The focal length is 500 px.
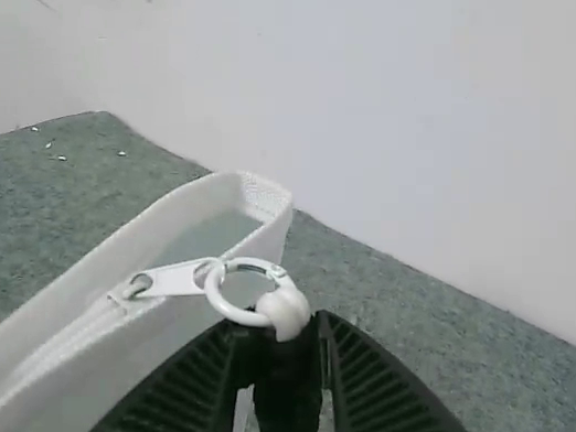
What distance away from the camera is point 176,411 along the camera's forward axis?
0.316ft

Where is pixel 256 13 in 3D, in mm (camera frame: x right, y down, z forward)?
(-31, -205, 512)

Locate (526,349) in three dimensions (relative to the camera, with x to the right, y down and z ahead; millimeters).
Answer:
(212, 119, 429)

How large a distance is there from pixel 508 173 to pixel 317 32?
0.731 feet

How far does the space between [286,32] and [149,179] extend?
0.787ft

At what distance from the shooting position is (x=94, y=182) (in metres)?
0.593

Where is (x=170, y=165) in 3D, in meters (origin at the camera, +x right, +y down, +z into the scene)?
(-0.147, -0.063, 0.636)

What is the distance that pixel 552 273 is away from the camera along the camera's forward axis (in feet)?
1.450

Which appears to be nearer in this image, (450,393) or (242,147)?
(450,393)

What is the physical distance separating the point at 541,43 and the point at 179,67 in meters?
0.404

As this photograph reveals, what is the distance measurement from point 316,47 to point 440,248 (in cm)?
23.6

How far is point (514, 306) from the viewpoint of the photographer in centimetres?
47.2

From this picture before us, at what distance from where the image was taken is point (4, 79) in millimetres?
850

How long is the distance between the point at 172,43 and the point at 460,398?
1.605 feet

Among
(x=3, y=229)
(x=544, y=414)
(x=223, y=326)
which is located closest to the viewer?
(x=223, y=326)

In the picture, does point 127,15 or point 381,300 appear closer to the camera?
point 381,300

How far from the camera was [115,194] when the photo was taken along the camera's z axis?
1.895ft

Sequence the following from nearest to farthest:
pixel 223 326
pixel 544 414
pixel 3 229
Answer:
pixel 223 326 < pixel 544 414 < pixel 3 229

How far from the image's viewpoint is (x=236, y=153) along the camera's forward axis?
612 millimetres

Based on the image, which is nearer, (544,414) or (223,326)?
(223,326)

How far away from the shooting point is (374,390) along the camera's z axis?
0.334 ft

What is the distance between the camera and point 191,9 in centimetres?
55.9

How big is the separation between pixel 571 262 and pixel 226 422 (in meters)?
0.418
